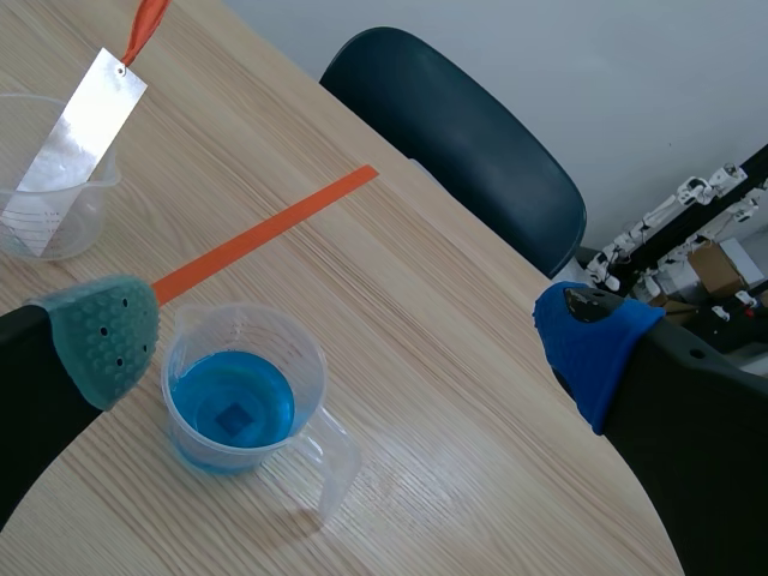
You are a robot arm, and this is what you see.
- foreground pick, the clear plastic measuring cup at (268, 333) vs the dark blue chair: clear plastic measuring cup
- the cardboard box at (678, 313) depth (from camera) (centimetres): 189
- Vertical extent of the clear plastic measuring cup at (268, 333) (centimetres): 9
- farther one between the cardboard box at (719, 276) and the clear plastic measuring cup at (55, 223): cardboard box
